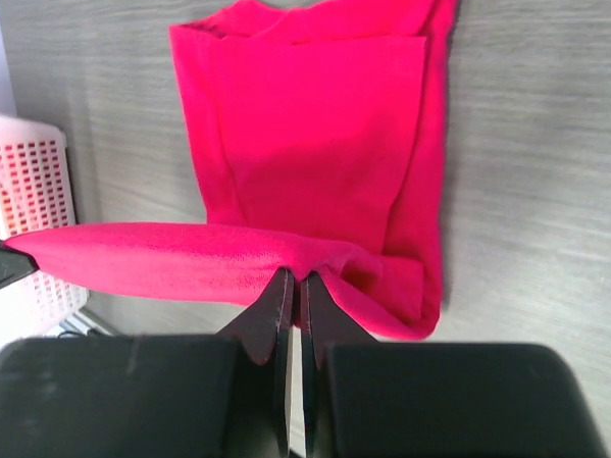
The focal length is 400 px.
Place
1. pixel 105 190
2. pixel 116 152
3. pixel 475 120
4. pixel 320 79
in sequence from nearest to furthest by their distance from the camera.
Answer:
pixel 475 120 < pixel 320 79 < pixel 116 152 < pixel 105 190

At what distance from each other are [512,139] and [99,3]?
43.0 cm

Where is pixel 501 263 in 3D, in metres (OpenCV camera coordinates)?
(0.122, 0.022, 0.247)

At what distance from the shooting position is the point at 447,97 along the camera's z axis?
0.787 ft

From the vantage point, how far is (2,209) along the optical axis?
472 millimetres

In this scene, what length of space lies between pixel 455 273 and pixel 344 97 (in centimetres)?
14.0

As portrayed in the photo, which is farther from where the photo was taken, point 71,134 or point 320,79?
point 71,134

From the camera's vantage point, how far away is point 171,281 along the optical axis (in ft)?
0.626

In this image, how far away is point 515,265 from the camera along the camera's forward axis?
0.243 metres

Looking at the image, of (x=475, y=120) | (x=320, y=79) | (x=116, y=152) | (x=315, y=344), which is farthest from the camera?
(x=116, y=152)

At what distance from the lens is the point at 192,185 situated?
40.4 cm

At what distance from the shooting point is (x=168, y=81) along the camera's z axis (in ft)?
1.262

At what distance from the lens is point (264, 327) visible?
8.6 centimetres

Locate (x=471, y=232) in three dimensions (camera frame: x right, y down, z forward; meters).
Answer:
(0.105, 0.002, 0.252)

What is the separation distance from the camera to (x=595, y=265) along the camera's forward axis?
21.8cm

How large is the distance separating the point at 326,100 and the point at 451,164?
3.75 inches

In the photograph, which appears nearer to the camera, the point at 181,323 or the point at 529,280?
the point at 529,280

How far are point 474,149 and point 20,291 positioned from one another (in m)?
0.570

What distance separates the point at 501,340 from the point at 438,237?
79 mm

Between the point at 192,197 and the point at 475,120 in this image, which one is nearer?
the point at 475,120

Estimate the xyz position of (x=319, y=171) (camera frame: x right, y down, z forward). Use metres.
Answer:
(0.011, -0.043, 0.299)

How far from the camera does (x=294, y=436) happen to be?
97 millimetres

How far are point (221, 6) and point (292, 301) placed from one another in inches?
11.81
